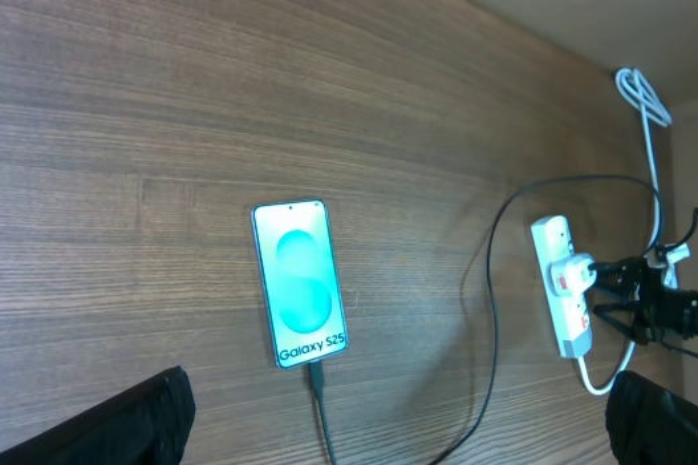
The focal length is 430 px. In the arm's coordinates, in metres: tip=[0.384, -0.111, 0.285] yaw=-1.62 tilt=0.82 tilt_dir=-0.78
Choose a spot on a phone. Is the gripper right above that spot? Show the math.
Phone: pixel (304, 304)
Going straight down, the gripper lands at: (184, 317)
Error right in the image ≈ 0.097 m
Error up in the image ≈ 0.010 m
Image right, in the arm's axes = (cos(yaw), sin(yaw)) = (cos(-1.62), sin(-1.62)) = (-0.049, -0.999)
Image up, in the arm's axes = (-sin(yaw), cos(yaw)) = (0.999, -0.049)
Move = error right · image right + error up · image up = 0.097 · (-0.049, -0.999) + 0.010 · (0.999, -0.049) = (0.005, -0.097) m
New position = tip + move = (0.384, -0.111) + (0.005, -0.097) = (0.389, -0.208) m
Length of the move = √(0.005² + (-0.097)²) = 0.097 m
Lined up (within 0.02 m)? 0.097 ≥ 0.02, so no
